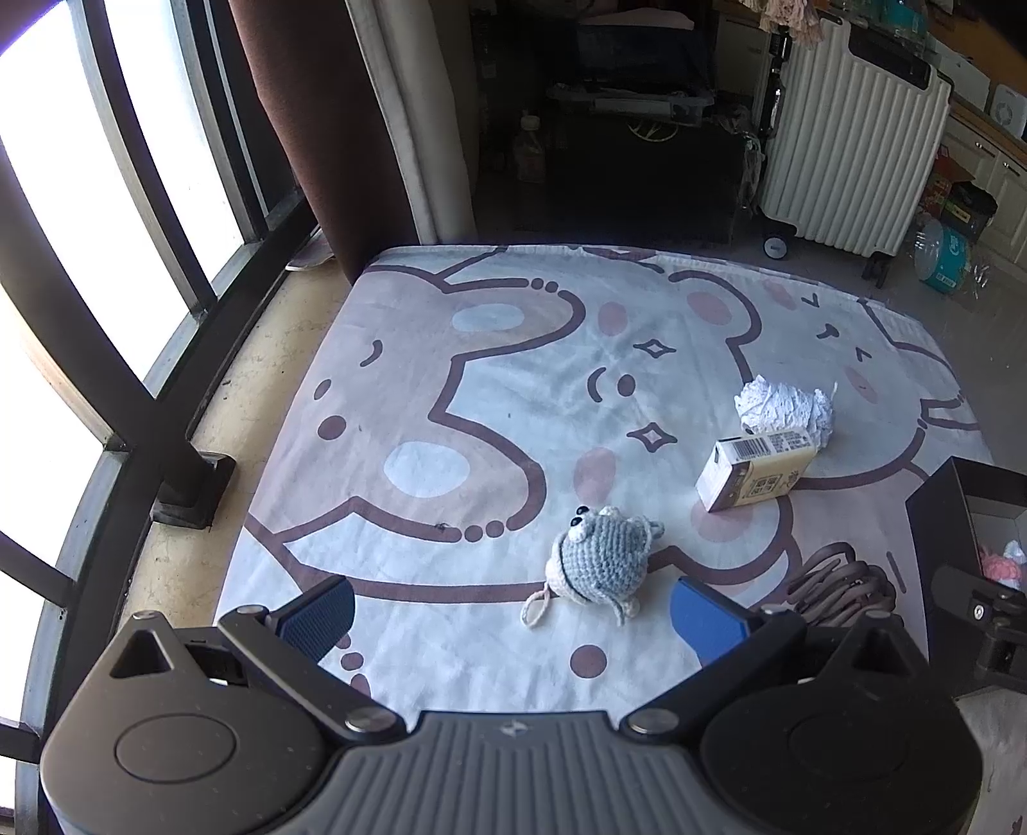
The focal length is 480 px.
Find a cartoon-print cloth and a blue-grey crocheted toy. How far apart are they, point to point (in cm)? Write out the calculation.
Cartoon-print cloth: pixel (479, 392), depth: about 37.9 cm
Blue-grey crocheted toy: pixel (597, 561), depth: about 24.7 cm
Gap across the image: about 13.0 cm
Depth gap = 37.9 - 24.7 = 13.2 cm
Total distance = sqrt(gap across the image^2 + depth gap^2) = sqrt(13.0^2 + 13.2^2) = 18.5 cm
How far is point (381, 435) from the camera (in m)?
0.36
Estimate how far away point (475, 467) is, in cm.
34.0
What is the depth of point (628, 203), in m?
0.71
